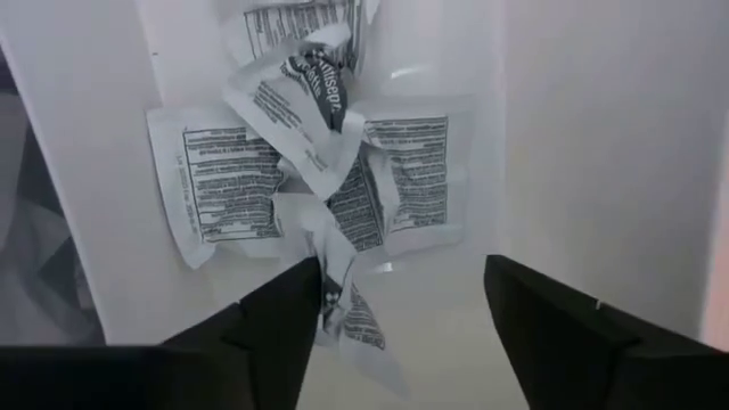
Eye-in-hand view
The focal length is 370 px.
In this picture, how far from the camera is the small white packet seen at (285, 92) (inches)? 4.4 in
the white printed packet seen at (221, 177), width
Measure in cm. 4.4 cm
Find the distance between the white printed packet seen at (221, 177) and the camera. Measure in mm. 131 mm
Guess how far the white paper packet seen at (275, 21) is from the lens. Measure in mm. 119 mm
